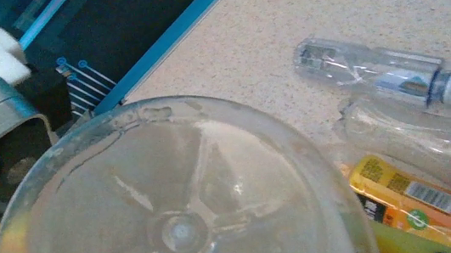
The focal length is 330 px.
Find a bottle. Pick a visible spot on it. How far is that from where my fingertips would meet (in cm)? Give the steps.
Where the fingertips would meet: pixel (185, 217), depth ≈ 9.3 cm
Bottle: pixel (408, 77), depth ≈ 33.3 cm
Ahead = object depth − fingertip depth = 33.3 − 9.3 = 24.0 cm
Right of the fingertips ≈ 23.0 cm
Down from the fingertips ≈ -5.1 cm
Distance = √(ahead² + right² + down²) = √(24.0² + 23.0² + (-5.1)²) = 33.6 cm
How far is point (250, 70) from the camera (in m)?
0.527
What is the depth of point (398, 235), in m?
0.081
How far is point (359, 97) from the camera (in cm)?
39.2
